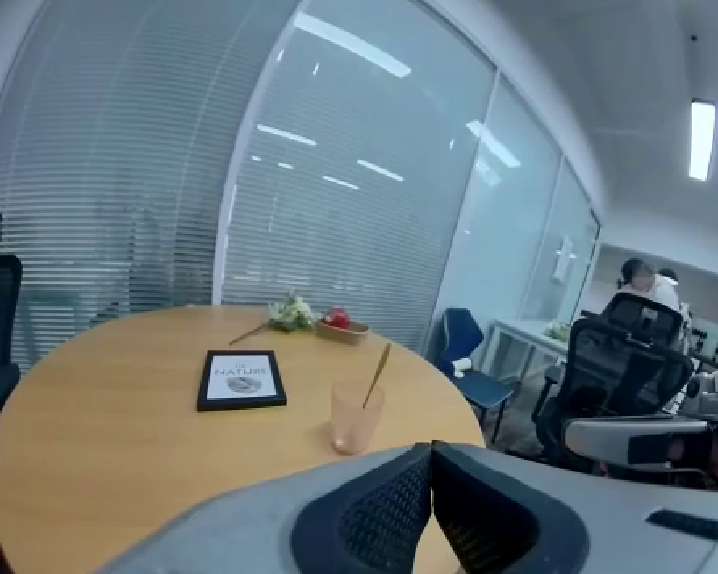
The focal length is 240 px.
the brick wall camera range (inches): No brick wall visible
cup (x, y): (354,416)
